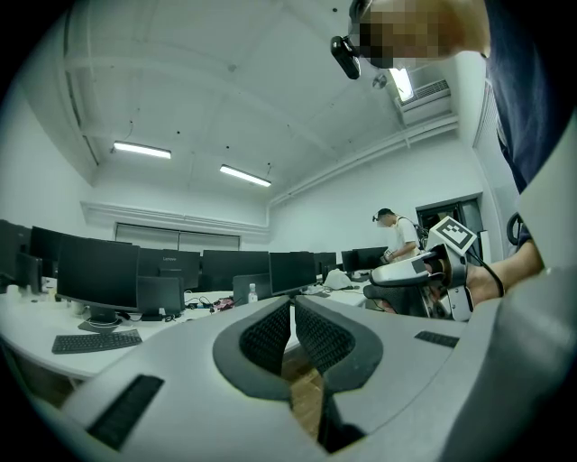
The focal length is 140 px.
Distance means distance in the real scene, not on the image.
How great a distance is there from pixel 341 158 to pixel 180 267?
3.268 meters

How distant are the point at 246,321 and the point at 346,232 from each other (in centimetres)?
278.0

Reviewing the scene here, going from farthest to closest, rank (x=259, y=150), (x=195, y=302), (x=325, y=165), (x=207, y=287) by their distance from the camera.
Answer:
1. (x=325, y=165)
2. (x=259, y=150)
3. (x=207, y=287)
4. (x=195, y=302)

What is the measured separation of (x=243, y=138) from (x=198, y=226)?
7.437 feet

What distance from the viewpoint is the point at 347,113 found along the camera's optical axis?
1846mm

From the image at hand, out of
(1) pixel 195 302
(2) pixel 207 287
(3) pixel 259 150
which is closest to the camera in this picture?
(1) pixel 195 302

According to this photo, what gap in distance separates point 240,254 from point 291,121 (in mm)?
2292

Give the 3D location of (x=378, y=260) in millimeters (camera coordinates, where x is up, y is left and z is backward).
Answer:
(-482, -1435, -1984)

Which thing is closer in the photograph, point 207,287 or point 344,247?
point 207,287

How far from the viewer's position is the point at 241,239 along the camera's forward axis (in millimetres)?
4016

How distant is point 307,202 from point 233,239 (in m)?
2.474

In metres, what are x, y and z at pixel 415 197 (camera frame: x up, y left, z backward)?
(0.555, -2.053, -1.753)

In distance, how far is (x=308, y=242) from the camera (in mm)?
3225

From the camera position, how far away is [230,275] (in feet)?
3.688

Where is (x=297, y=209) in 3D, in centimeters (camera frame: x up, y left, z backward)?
(56.9, -18.3, -364.6)

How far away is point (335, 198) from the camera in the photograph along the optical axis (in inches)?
112.91

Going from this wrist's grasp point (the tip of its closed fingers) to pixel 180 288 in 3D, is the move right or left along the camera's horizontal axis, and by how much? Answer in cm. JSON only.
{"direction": "left", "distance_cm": 73.1}

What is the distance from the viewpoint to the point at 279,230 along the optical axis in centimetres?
405.9

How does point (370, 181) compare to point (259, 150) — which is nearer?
point (370, 181)

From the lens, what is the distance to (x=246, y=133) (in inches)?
88.97

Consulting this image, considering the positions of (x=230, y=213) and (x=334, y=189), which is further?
(x=230, y=213)

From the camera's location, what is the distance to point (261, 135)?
2.343 meters

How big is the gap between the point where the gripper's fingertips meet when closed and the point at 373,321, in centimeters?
6.3

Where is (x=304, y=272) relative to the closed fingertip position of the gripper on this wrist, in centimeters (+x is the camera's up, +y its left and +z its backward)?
(-32.8, -11.8, -108.8)

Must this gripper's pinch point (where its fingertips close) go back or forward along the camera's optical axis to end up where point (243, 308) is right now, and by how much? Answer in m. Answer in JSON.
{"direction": "back", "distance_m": 0.025}

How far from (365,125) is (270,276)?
3.029 m

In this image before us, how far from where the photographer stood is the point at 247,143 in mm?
2472
